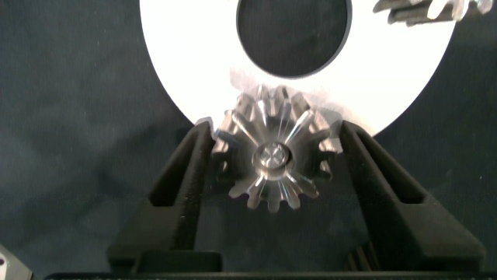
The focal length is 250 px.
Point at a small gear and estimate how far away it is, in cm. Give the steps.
Position in the image: (275, 148)
Edges: (248, 206), (301, 95)
Span in pixels = sqrt((301 - 248)^2 + (206 - 95)^2) = 123 px
Physical span: about 5.5 cm
Depth = focal length * physical span / span in pixels = 250 * 5.5 / 123 = 11.2 cm
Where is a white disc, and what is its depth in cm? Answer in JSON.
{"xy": [368, 85], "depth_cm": 11.9}
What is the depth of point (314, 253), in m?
0.17
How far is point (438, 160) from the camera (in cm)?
13.7
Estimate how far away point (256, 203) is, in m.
0.11
